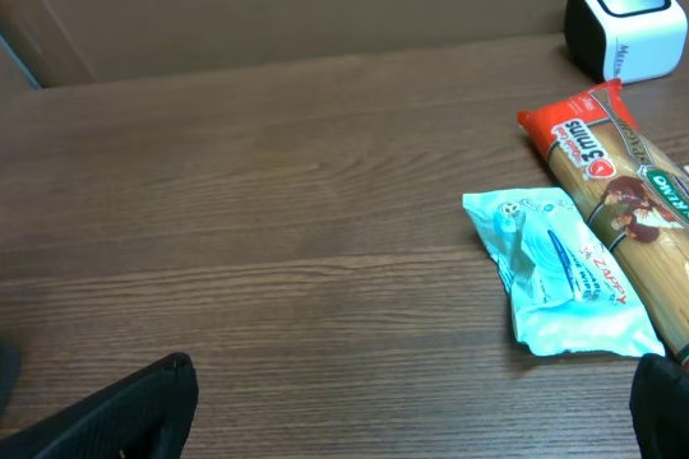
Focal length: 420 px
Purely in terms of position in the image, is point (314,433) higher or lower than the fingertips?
Lower
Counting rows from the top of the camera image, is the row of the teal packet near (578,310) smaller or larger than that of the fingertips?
Smaller
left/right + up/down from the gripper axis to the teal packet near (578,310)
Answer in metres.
Right by 0.098 m and down by 0.071 m
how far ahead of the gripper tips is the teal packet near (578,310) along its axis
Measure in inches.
4.7 in
